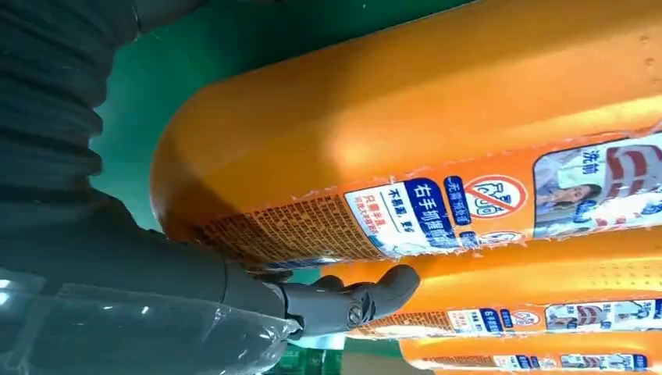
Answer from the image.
The distance between the camera and the point at (251, 163) comes out to 101 mm.
Depth-wise, of the point at (520, 296) and the point at (605, 352), the nearer is the point at (520, 296).
The point at (614, 290) sits 154 mm from the camera.
Seen from the camera, of the point at (349, 152) and the point at (637, 266) the further one is the point at (637, 266).
